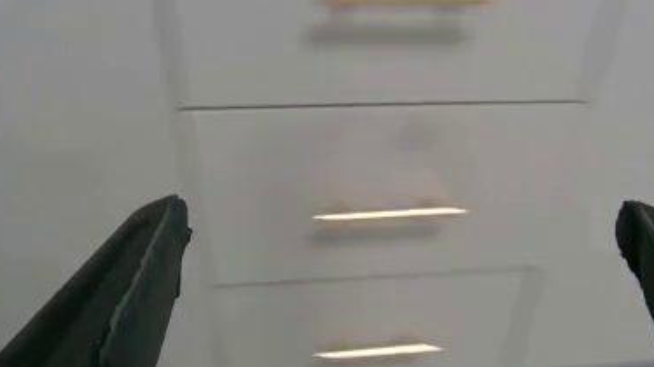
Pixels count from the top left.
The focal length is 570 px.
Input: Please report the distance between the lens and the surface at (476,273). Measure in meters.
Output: about 0.735 m
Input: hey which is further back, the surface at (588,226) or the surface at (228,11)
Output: the surface at (588,226)
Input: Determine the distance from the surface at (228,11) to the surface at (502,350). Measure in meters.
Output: about 0.627 m
